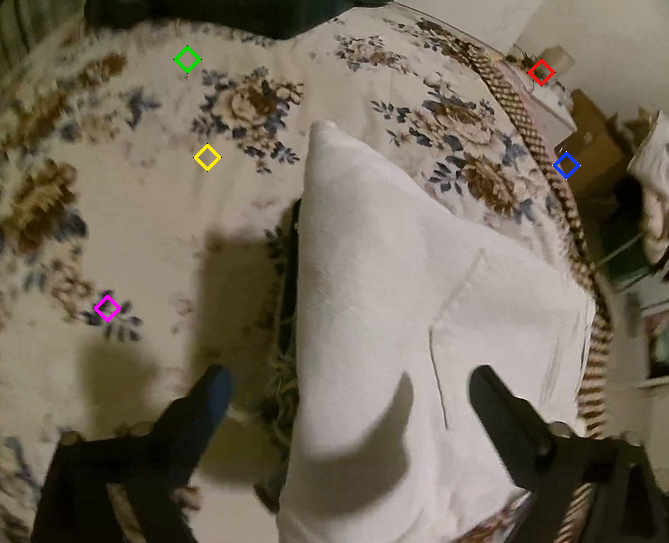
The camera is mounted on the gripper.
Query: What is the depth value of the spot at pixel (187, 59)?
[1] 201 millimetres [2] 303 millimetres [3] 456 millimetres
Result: [3]
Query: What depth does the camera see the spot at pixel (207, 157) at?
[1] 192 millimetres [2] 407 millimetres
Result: [2]
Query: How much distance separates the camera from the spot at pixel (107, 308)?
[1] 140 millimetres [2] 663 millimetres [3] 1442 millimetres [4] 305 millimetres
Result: [4]
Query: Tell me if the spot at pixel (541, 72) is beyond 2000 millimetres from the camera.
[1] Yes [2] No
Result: [2]
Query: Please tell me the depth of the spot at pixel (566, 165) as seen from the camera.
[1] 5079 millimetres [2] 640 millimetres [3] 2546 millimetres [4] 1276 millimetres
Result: [4]
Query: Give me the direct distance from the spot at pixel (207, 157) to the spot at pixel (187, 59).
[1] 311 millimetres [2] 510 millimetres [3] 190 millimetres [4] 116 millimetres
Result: [1]
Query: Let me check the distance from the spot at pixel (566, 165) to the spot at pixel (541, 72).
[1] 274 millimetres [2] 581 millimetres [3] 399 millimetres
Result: [2]
